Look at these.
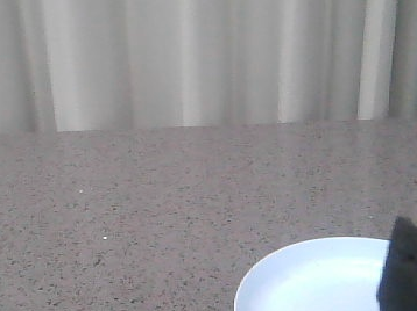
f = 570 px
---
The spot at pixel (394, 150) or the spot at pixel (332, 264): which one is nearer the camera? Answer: The spot at pixel (332, 264)
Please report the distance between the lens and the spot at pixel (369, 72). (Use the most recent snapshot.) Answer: About 76.1 cm
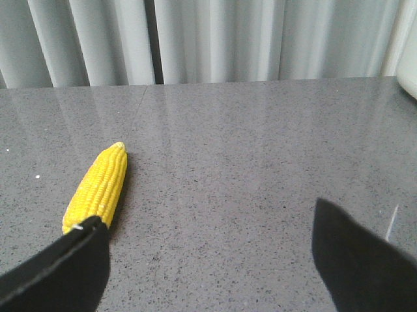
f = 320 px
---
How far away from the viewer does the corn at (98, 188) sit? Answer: About 37.4 cm
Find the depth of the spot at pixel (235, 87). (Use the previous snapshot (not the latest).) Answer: About 78.3 cm
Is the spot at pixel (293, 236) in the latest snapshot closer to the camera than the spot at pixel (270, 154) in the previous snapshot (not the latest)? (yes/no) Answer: Yes
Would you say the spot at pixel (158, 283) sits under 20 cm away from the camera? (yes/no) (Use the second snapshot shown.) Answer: No
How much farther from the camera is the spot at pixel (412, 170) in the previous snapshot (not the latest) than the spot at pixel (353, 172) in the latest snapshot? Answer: 17.7 cm
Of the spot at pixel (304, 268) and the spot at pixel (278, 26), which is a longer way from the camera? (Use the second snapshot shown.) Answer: The spot at pixel (278, 26)
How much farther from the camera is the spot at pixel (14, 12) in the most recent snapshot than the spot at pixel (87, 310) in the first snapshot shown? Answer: 24.9 cm
